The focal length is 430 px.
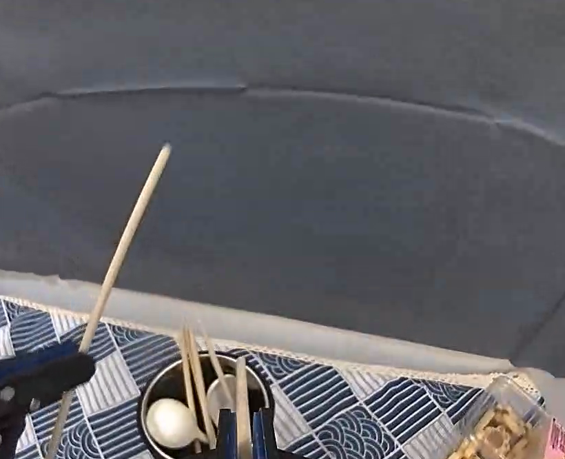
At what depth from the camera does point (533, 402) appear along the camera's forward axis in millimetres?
402

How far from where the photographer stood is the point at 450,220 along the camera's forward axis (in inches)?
15.54

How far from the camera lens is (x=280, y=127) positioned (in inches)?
14.88

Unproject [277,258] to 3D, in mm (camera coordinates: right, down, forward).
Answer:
(-6, 32, 483)

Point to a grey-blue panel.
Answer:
(306, 136)

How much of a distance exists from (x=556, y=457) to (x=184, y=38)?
51.4cm

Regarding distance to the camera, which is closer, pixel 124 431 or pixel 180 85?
pixel 180 85

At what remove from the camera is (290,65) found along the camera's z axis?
339mm

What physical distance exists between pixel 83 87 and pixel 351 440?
1.562 feet

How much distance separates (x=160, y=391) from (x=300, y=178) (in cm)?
23.3

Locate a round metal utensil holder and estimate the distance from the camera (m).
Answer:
(154, 394), 0.308 m

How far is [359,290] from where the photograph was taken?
19.11 inches

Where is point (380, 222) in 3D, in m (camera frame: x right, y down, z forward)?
(0.098, -0.009, 0.418)

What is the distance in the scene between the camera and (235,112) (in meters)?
0.377

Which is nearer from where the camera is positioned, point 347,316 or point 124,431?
point 124,431

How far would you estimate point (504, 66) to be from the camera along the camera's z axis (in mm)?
291

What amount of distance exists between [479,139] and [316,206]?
173 mm

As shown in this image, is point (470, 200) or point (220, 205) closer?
point (470, 200)

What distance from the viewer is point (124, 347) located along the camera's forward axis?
517 millimetres
